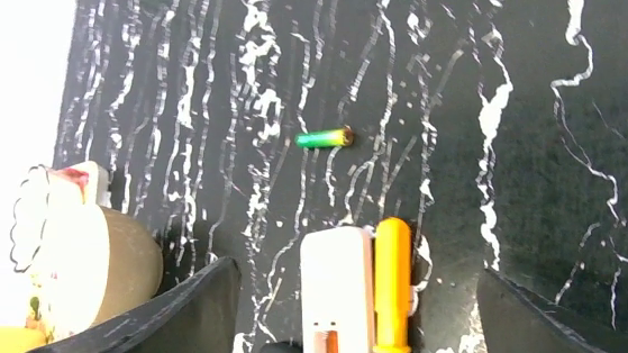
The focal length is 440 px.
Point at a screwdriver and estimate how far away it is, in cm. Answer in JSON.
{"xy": [392, 349], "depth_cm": 22.9}
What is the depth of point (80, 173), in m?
0.57
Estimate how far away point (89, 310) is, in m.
0.37
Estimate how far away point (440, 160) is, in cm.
24.2
